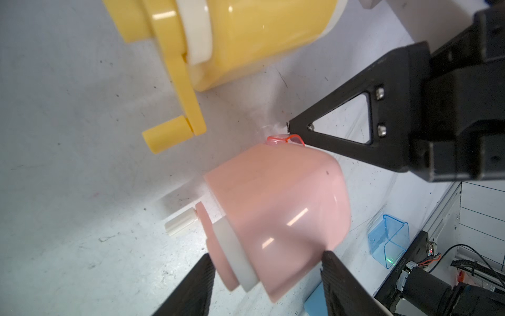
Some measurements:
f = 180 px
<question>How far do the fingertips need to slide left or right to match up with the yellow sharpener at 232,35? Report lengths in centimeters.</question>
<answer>left: 0.8 cm</answer>
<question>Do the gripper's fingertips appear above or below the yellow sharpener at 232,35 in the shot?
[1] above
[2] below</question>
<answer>2</answer>
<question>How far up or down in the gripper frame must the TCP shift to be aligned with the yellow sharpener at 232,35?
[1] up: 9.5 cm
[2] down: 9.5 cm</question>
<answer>1</answer>
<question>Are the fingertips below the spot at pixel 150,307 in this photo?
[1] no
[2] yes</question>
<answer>1</answer>
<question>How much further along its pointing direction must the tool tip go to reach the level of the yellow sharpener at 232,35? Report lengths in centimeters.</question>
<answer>0.6 cm</answer>
